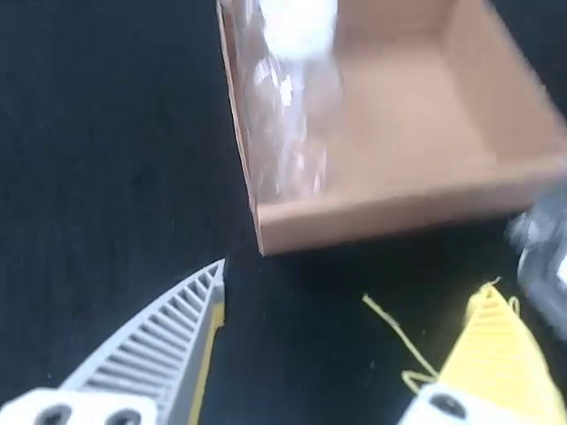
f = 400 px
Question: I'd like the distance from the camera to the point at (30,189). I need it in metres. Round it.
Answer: 0.25 metres

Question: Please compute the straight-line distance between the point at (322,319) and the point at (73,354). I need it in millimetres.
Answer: 126 millimetres

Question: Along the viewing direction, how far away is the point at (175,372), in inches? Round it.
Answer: 3 inches

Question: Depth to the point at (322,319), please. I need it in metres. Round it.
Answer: 0.21 metres

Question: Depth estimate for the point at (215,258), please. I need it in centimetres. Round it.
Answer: 23 centimetres

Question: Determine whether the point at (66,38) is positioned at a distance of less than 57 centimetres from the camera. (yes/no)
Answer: yes

